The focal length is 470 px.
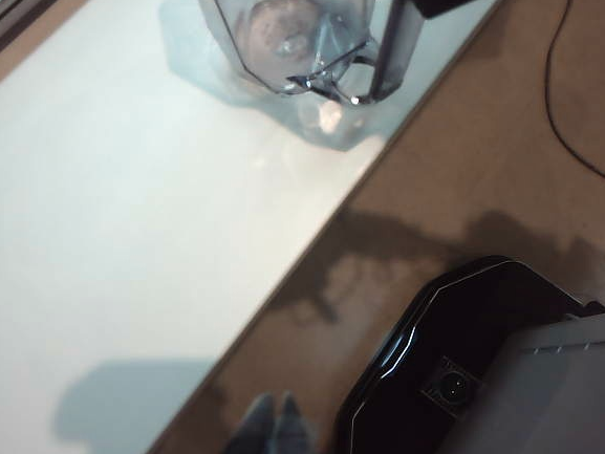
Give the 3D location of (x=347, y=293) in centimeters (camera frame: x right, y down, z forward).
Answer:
(8.8, 12.8, 92.1)

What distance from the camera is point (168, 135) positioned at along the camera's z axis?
0.22 m

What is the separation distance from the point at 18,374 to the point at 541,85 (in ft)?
3.54

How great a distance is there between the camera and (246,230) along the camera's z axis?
21.2cm

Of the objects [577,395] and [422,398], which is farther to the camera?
[422,398]

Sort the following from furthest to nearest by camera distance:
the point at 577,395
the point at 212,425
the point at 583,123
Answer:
the point at 583,123 → the point at 212,425 → the point at 577,395

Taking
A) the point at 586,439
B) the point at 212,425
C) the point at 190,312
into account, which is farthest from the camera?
the point at 212,425

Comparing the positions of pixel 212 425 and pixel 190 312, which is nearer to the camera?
pixel 190 312

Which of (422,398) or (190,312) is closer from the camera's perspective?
(190,312)

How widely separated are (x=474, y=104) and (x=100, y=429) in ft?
3.19

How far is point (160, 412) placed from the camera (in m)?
0.20

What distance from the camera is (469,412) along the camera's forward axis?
2.348 ft

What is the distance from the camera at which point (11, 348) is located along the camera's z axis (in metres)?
0.20

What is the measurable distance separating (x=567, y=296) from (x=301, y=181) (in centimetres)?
73.6

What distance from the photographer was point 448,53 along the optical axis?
0.23m

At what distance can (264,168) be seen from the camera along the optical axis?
0.715ft

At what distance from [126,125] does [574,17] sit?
1143mm

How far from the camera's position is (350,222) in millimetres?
946

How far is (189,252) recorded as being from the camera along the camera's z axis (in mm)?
210

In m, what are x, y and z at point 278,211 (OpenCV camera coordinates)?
(-0.011, -0.007, 0.214)

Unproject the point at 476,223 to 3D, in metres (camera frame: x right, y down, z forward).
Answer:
(0.350, -0.006, 0.944)

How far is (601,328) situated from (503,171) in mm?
512

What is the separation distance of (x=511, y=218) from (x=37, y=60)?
35.62 inches
